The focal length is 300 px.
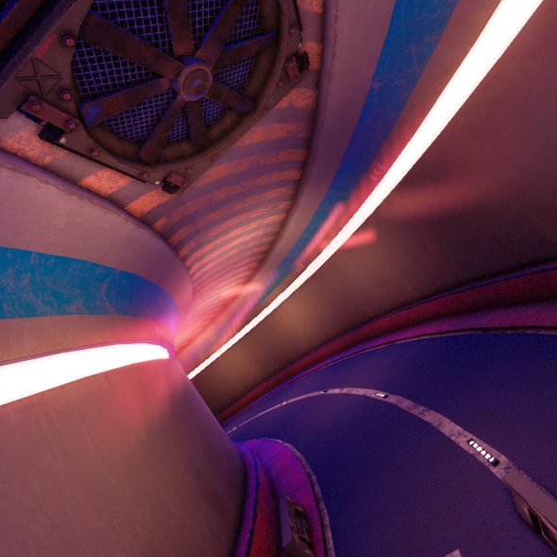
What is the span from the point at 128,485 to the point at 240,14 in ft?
36.3

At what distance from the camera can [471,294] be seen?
15.1 metres

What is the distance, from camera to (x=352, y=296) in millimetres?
26070

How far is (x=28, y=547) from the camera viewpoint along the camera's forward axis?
17.2ft

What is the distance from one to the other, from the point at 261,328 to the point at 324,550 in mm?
29877

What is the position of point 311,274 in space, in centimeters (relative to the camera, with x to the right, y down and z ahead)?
(325, -46, 2957)

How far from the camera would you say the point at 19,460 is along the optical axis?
5.88m

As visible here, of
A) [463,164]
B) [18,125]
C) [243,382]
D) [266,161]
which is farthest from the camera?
[243,382]

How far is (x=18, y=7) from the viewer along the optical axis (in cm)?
417

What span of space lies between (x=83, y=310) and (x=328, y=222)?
1682 centimetres

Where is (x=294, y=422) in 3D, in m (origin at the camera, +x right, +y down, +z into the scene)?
(1.11, 9.80, 21.07)

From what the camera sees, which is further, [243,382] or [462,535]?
[243,382]

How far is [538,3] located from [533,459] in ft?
34.5

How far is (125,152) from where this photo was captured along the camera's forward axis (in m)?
7.62

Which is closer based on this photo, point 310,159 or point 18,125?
point 18,125

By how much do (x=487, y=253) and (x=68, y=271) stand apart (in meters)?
15.9

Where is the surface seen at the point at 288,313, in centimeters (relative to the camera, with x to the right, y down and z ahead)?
(118, 384, 3425)

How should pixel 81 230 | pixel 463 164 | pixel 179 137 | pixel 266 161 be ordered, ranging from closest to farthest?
pixel 81 230 < pixel 179 137 < pixel 463 164 < pixel 266 161

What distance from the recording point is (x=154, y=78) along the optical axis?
636 cm

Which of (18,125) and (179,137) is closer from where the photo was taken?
(18,125)

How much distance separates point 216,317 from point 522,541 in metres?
34.1

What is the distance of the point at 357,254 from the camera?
74.3 feet

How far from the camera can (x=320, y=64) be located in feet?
31.8
